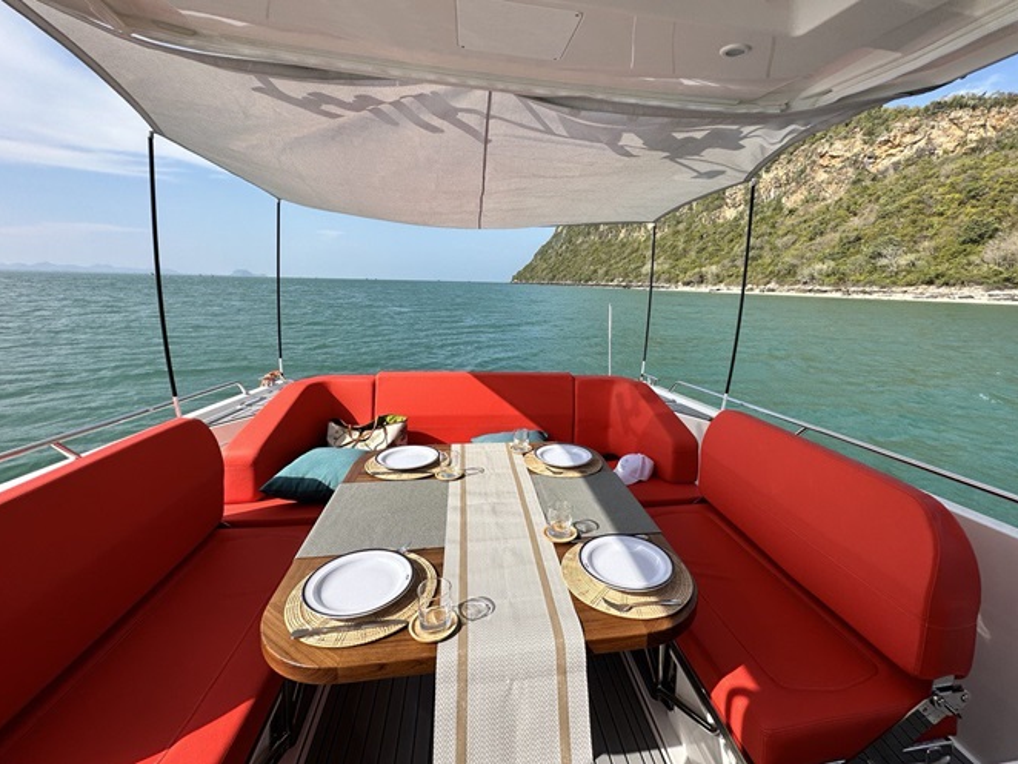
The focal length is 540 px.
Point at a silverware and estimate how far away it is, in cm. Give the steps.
Location: (345, 627)
Opposite edges: (289, 634), (408, 621)
Size in pixels = √((408 - 289)² + (634 - 621)²) = 120 px
Physical size ≈ 23.9 cm
Depth = focal length · physical size / size in pixels = 540 · 23.9 / 120 = 107.5 cm
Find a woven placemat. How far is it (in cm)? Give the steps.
Location: (355, 635)
Opposite edges: (289, 631), (435, 577)
Size in pixels = √((435 - 289)² + (631 - 577)²) = 156 px
Physical size ≈ 33.0 cm
Depth = focal length · physical size / size in pixels = 540 · 33.0 / 156 = 114.2 cm
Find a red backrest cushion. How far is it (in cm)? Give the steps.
Location: (851, 541)
Opposite edges: (709, 428), (974, 640)
Size in pixels = √((974 - 709)² + (640 - 428)²) = 339 px
Physical size ≈ 90.2 cm
Depth = focal length · physical size / size in pixels = 540 · 90.2 / 339 = 143.7 cm
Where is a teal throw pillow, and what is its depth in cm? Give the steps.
Location: (312, 475)
Opposite edges: (262, 492), (365, 452)
Size in pixels = √((365 - 262)² + (492 - 452)²) = 110 px
Physical size ≈ 44.1 cm
Depth = focal length · physical size / size in pixels = 540 · 44.1 / 110 = 216.5 cm
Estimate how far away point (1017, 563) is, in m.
1.47
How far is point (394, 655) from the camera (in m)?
1.06
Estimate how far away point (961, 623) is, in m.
1.23
